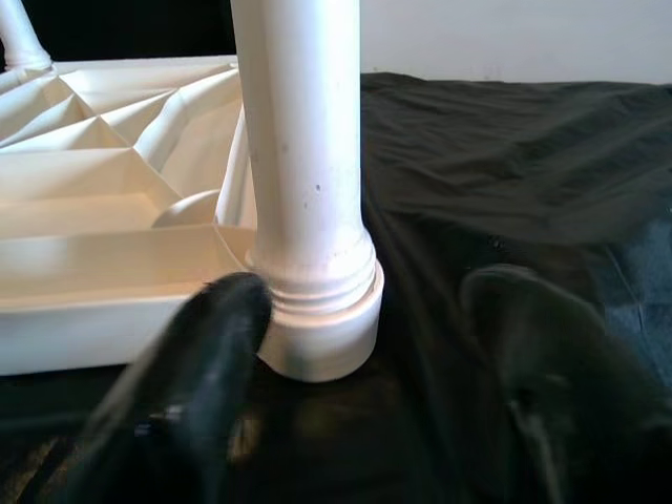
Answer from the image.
If I'm looking through this camera, how far away is the surface at [402, 84]?
a) 13.0 inches b) 23.6 inches c) 42.9 inches
b
Need depth of the surface at [287, 17] from the camera.
a) 16.6 inches b) 4.0 inches c) 2.0 inches d) 8.1 inches
b
Need depth of the surface at [297, 385] from the camera.
a) 4.5 inches b) 10.1 inches c) 6.7 inches d) 15.0 inches
c
Depth to the surface at [287, 277], please.
a) 15.8 inches b) 3.5 inches c) 9.6 inches d) 5.8 inches
d
